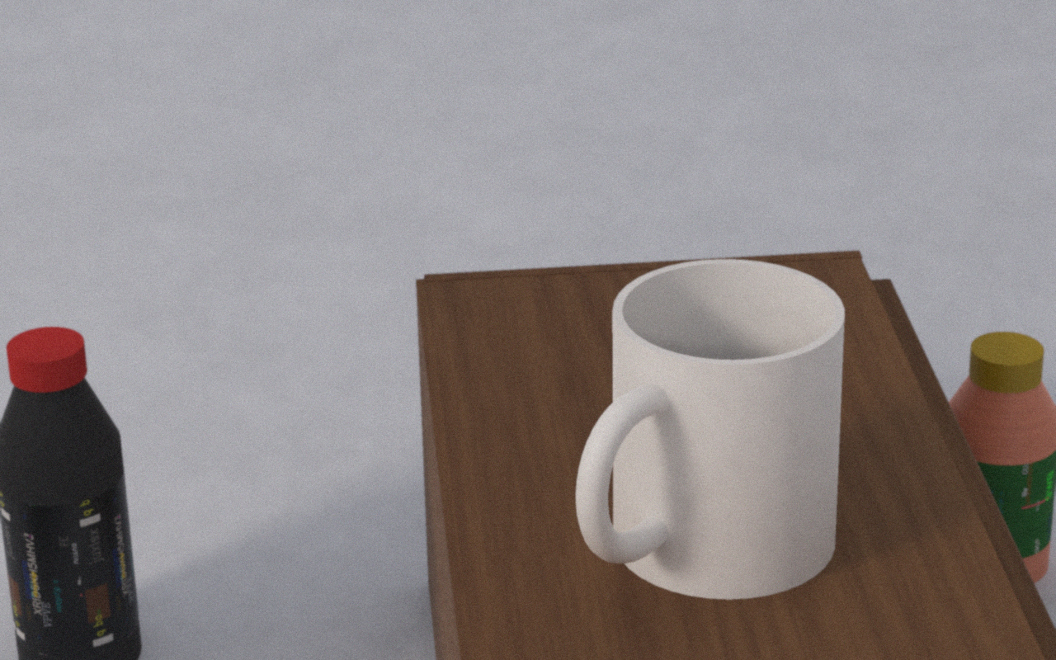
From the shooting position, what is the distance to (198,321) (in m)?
1.37

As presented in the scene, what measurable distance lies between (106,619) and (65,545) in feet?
0.13

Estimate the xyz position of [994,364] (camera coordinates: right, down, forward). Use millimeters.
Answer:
(191, 14, 1099)

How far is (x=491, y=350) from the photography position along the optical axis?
1.03m

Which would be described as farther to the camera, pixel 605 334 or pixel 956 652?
pixel 605 334

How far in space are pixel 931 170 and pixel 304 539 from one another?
0.50 metres

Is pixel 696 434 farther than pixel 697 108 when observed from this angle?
No

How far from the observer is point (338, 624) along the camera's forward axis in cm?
112.3

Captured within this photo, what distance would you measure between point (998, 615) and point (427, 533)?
1.048 ft

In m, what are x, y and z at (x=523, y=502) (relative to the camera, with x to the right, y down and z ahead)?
(-0.002, 0.060, 0.927)

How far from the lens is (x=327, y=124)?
1597mm

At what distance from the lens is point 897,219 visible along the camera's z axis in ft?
4.80

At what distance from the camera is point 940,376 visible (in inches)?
51.40

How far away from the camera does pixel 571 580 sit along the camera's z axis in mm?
882

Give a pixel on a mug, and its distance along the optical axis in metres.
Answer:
(718, 431), 0.842 metres

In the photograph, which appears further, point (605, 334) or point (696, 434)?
point (605, 334)

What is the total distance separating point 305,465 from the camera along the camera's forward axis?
1.24 metres

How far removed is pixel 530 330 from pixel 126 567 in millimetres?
192
